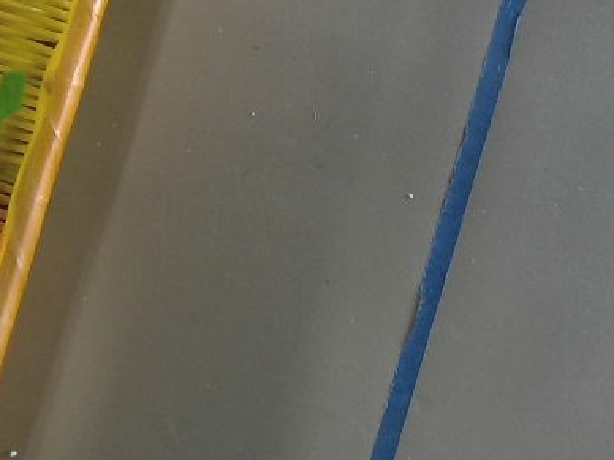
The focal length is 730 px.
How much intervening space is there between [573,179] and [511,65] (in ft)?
0.183

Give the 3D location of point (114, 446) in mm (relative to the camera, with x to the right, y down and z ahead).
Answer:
(-85, 96, 339)

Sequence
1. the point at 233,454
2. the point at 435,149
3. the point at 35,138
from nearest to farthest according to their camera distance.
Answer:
1. the point at 35,138
2. the point at 435,149
3. the point at 233,454

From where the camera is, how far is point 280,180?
0.320 meters

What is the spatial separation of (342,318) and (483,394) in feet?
0.230

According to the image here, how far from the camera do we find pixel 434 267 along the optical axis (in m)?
0.315

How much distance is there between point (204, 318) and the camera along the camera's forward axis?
330 mm

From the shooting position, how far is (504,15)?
302 millimetres

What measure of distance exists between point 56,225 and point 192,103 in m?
0.081

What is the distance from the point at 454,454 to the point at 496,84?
0.534ft

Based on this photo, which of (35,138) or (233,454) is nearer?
(35,138)

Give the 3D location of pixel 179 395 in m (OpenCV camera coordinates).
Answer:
(-0.056, 0.073, 0.334)

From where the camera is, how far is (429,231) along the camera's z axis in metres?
0.314

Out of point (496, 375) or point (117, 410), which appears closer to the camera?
point (496, 375)

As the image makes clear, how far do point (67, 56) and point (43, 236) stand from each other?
0.102 meters

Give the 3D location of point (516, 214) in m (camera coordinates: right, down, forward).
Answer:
(0.090, -0.007, 0.309)

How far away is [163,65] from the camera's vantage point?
0.320m

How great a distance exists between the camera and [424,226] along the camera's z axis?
31.4cm

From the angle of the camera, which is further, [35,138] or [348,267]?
[348,267]

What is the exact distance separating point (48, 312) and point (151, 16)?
5.42 inches

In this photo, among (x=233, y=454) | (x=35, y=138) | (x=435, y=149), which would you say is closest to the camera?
(x=35, y=138)

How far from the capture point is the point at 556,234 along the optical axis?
0.308 meters

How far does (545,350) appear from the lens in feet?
1.025
